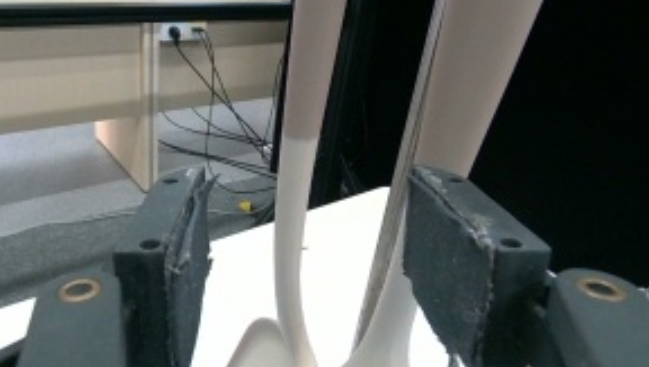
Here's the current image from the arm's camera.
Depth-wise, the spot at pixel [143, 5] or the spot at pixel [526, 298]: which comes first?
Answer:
The spot at pixel [526, 298].
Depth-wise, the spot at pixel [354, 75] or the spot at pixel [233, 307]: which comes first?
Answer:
The spot at pixel [233, 307].
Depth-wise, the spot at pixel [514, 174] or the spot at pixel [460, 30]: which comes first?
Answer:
The spot at pixel [460, 30].
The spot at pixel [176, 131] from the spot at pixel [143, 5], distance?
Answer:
128.0 cm.
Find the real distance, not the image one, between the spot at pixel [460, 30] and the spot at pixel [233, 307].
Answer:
39.8 cm.
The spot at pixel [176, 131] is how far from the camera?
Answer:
226.1 cm.
